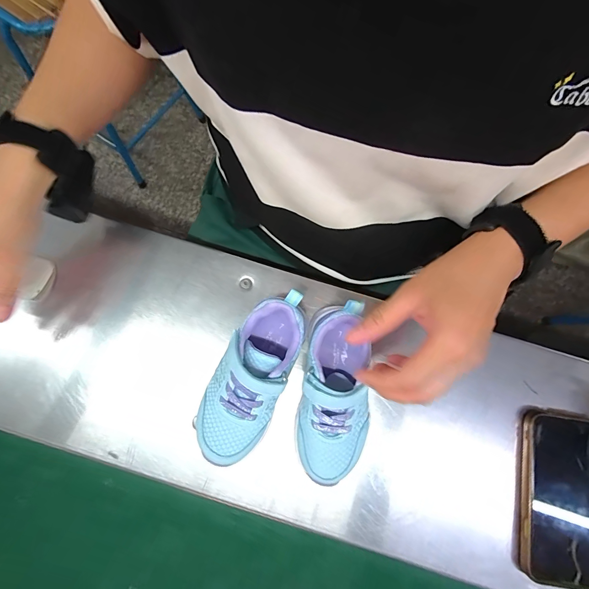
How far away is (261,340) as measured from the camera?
334 mm

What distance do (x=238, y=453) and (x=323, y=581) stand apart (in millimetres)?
169

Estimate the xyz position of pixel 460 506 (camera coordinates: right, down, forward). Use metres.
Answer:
(0.163, 0.209, 0.322)

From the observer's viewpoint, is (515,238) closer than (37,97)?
Yes

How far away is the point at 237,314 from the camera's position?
352 millimetres

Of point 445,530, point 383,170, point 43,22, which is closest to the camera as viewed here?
point 383,170

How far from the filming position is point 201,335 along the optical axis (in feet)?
1.126

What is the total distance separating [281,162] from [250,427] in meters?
0.225

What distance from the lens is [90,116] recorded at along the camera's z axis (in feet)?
0.982

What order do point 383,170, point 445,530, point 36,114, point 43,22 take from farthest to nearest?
point 43,22, point 445,530, point 36,114, point 383,170

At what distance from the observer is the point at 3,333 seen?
0.344 meters

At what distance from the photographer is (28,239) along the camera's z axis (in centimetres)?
27.9

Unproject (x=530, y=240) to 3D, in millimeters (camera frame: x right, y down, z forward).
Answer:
(166, -38, 231)

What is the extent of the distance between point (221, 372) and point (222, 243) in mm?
196

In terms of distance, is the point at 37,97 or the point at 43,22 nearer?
the point at 37,97

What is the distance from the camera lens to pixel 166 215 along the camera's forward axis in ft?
3.728

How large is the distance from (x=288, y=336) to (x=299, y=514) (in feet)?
0.562

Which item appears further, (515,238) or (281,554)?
(281,554)

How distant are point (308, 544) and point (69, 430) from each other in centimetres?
26.4

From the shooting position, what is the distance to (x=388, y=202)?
0.877 feet

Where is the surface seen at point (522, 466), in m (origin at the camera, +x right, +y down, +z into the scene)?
(0.231, 0.174, 0.331)

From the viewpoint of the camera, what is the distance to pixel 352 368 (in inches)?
12.88

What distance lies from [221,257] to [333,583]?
0.353m
